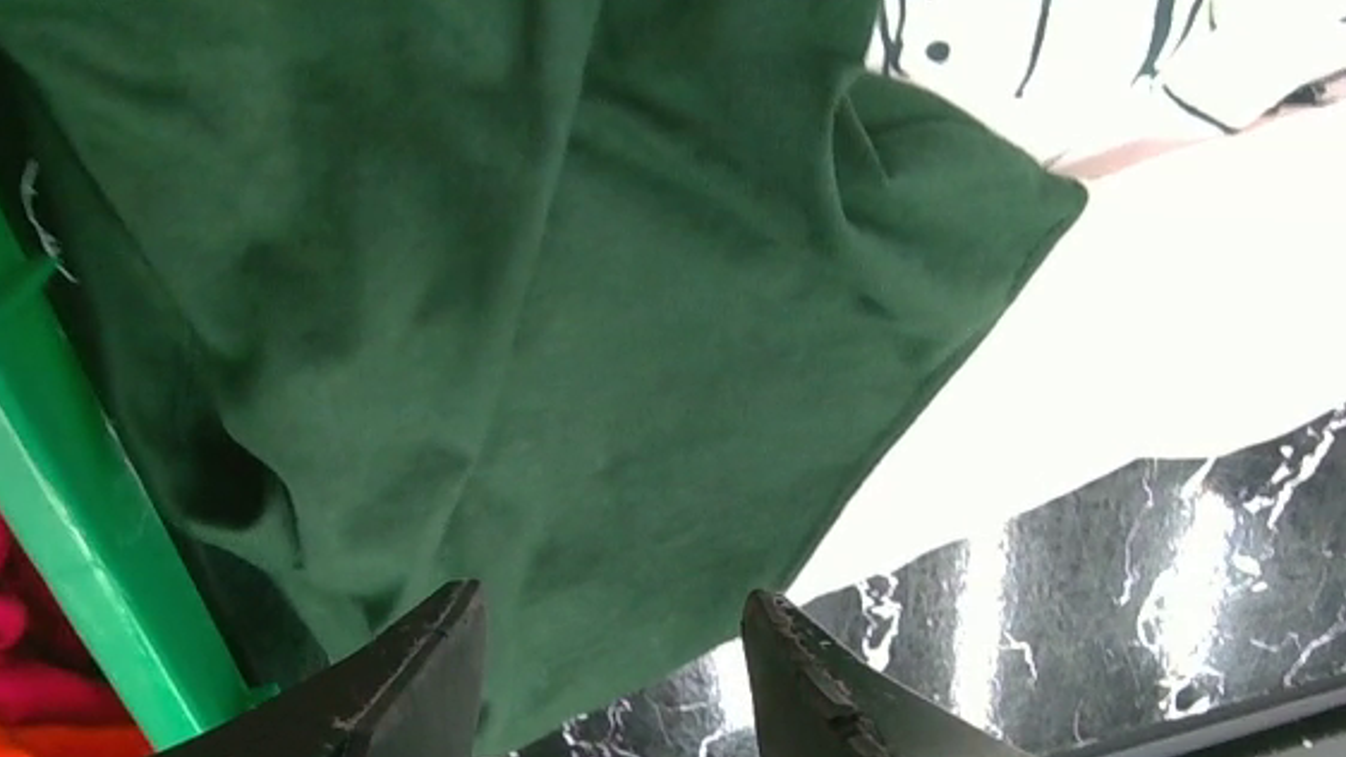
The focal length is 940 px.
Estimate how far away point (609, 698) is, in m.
0.270
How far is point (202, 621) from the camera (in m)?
0.237
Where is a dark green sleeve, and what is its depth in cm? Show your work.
Position in the image: (518, 252)
Opposite edges: (102, 370), (864, 74)
Span in the image = √((864 − 102)² + (370 − 74)²) = 817 px
True span ≈ 17.5 cm
Distance = focal length × true span ÷ span in the image = 940 × 17.5 ÷ 817 = 20.1 cm
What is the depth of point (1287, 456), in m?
0.305
